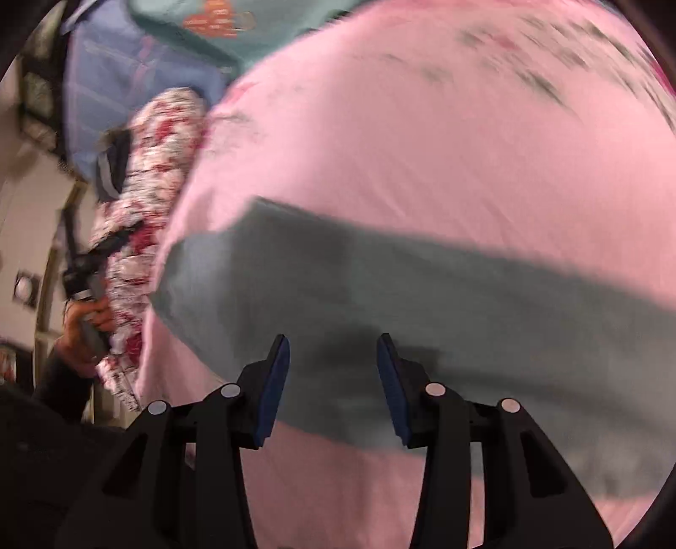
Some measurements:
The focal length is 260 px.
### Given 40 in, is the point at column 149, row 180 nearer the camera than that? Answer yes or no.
Yes.

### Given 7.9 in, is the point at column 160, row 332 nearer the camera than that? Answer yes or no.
No.

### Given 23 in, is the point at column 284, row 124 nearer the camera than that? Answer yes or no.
Yes.

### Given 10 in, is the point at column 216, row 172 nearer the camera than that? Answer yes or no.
No.

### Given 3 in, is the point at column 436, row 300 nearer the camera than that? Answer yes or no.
No.

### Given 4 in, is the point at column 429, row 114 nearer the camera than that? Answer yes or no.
No.

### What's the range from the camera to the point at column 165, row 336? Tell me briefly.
Estimated at 14.5 in.

